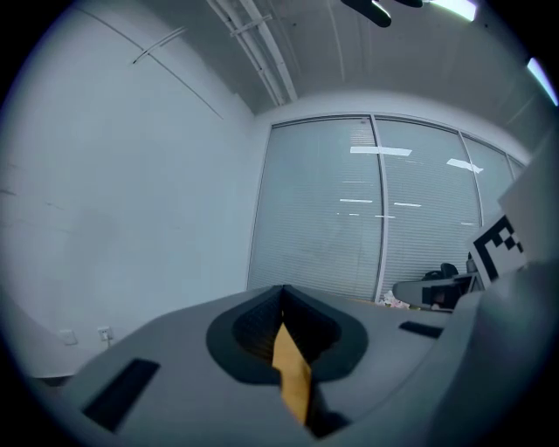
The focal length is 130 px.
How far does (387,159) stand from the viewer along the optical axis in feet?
2.645

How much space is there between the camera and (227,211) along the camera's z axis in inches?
43.08

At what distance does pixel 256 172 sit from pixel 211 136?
1.594 ft

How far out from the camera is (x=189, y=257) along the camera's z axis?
2.600 ft

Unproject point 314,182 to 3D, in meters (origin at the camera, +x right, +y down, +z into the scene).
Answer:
(0.271, -0.323, 0.991)

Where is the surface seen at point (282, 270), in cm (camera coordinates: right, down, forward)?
(1.7, 36.2, 99.5)

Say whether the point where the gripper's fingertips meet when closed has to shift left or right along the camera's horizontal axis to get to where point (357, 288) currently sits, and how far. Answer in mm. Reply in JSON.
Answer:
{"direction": "right", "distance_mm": 532}

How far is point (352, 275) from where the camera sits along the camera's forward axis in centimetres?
81.8

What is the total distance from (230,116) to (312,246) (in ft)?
4.421

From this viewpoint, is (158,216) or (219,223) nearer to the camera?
(158,216)

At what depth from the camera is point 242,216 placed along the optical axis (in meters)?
1.146

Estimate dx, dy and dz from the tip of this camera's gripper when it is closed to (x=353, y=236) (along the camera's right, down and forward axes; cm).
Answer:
(50.3, 3.3, 74.4)

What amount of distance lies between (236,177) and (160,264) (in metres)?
0.925

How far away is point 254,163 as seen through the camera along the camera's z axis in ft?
3.867

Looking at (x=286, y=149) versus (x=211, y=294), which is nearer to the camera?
(x=211, y=294)

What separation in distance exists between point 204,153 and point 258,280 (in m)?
1.093

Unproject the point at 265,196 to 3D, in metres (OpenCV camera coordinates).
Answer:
(-0.125, -0.235, 1.123)

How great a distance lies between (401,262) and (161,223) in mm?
1554

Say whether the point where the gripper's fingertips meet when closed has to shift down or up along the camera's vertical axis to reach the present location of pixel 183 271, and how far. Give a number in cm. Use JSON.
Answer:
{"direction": "down", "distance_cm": 27.6}

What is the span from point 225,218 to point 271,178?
52.9 cm

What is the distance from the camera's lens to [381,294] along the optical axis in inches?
27.84

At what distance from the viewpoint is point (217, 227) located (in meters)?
1.006

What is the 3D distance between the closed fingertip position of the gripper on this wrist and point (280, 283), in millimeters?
970

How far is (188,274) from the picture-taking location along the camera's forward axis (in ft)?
2.571

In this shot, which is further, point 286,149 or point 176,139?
point 286,149
